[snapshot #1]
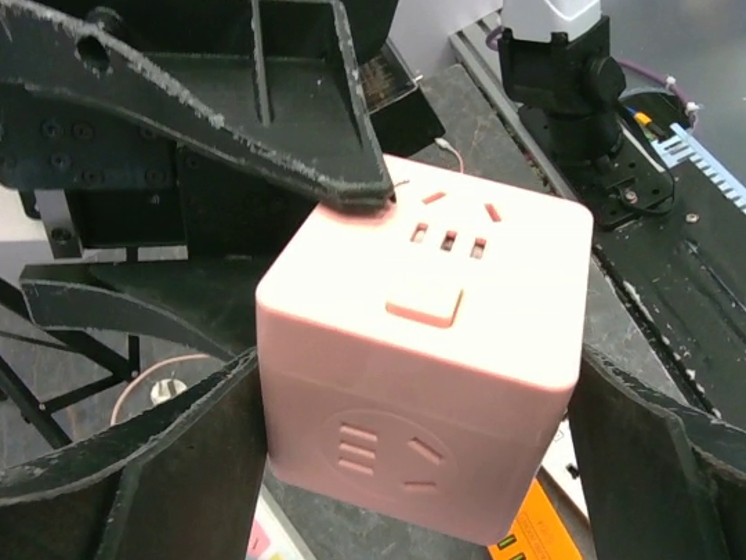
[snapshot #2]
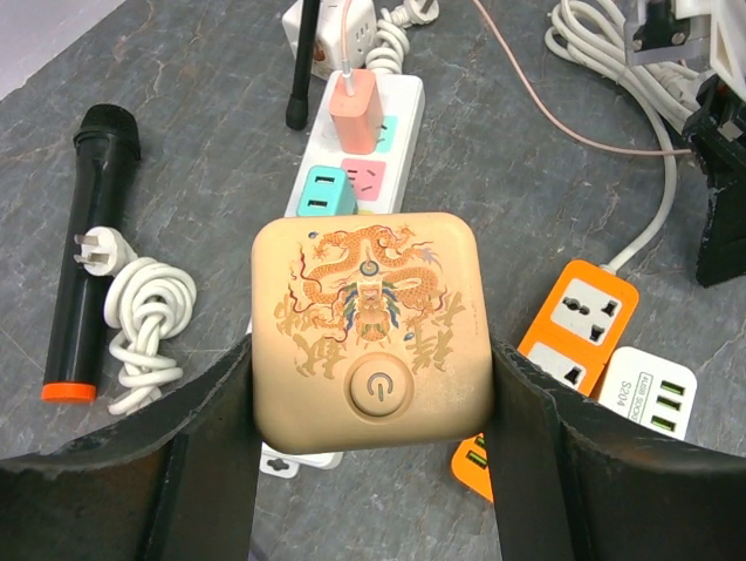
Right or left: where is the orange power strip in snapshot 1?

Right

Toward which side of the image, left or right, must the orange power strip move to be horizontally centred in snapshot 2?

Left

